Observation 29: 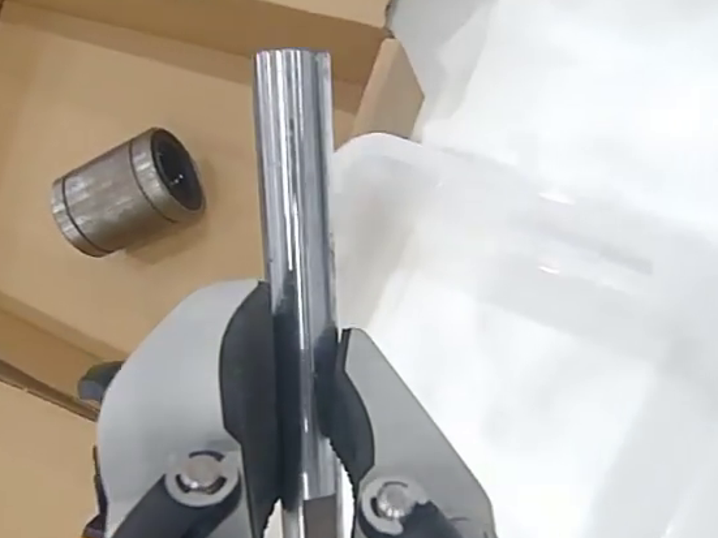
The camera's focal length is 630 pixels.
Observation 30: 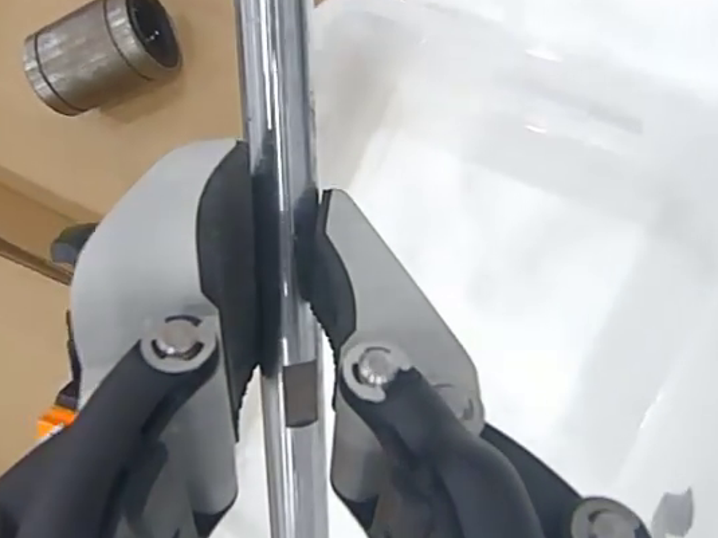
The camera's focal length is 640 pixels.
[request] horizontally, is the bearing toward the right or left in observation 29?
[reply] left
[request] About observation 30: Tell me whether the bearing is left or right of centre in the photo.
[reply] left
